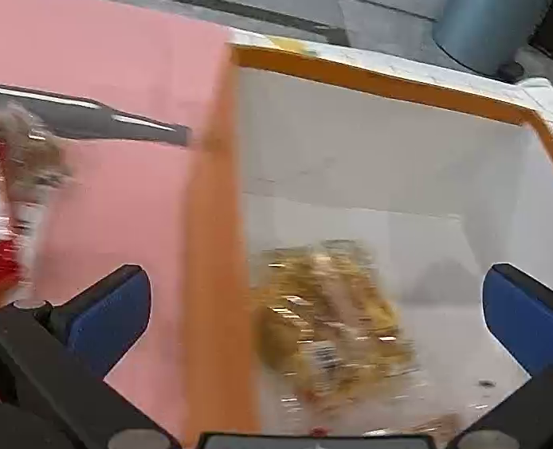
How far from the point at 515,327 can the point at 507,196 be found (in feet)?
0.907

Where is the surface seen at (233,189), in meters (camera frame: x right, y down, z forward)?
(-0.017, -0.014, 0.235)

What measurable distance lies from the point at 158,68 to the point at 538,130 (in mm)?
284

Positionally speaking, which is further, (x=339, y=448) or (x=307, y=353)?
(x=307, y=353)

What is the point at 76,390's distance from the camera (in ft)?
0.251

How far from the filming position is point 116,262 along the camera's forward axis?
1.072ft

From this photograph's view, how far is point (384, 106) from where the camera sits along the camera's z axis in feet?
1.115

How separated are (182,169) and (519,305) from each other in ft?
0.964

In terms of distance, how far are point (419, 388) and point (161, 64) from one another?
307 mm

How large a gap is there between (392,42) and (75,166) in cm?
120.8

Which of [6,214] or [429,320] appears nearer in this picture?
[6,214]

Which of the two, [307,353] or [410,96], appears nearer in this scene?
[307,353]

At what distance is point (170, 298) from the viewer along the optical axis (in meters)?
0.321

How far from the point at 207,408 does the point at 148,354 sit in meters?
0.067

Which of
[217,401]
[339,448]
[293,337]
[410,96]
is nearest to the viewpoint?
[339,448]

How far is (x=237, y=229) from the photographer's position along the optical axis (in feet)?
0.722

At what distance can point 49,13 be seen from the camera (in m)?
0.457

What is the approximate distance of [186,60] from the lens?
467 mm

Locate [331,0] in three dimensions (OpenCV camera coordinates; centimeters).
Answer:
(14.1, -58.0, 146.9)

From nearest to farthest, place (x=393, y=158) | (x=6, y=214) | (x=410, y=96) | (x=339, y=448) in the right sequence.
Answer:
(x=339, y=448)
(x=6, y=214)
(x=410, y=96)
(x=393, y=158)

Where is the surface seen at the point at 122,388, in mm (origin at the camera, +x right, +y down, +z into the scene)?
(-76, 82, 280)

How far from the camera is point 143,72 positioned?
1.447 ft

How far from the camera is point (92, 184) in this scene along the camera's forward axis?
1.171 feet
